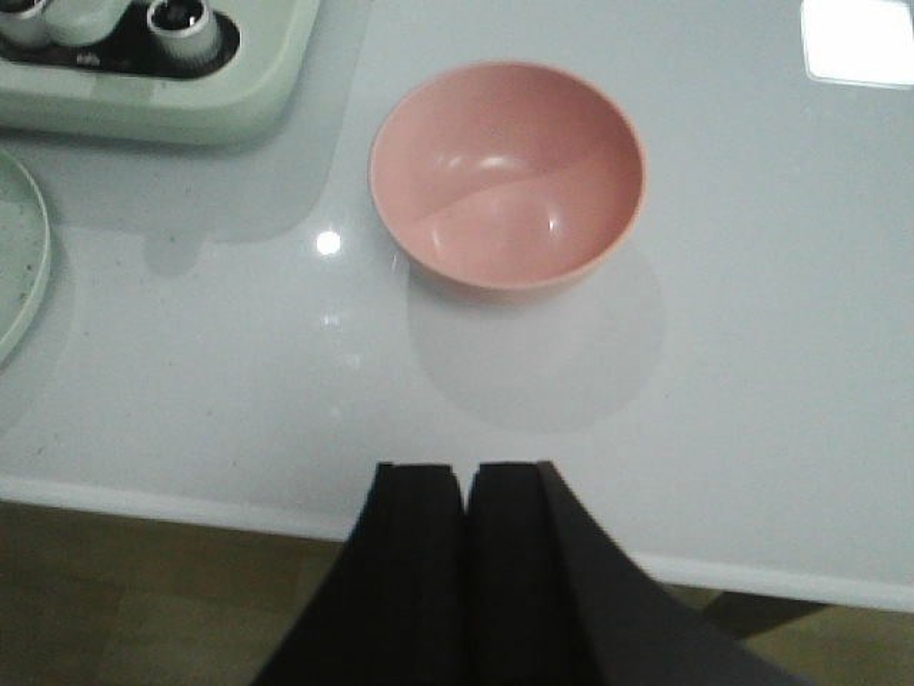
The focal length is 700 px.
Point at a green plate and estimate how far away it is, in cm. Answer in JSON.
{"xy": [23, 213], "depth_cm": 39.5}
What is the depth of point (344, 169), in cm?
41.8
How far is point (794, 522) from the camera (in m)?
0.327
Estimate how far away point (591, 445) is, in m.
0.343
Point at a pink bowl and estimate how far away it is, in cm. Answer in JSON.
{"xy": [509, 165], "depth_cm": 40.2}
